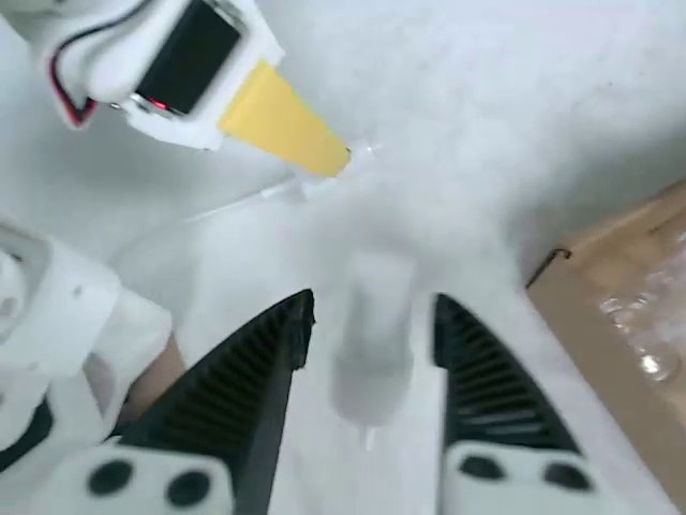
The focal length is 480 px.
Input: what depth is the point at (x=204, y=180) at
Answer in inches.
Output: 9.9
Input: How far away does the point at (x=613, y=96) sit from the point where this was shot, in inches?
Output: 9.9
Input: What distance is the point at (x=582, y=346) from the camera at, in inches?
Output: 7.7
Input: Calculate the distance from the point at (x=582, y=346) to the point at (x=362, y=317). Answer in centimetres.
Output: 9.2
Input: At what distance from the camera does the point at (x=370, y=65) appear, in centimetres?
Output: 27.3
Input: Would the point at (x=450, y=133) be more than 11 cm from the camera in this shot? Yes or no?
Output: yes
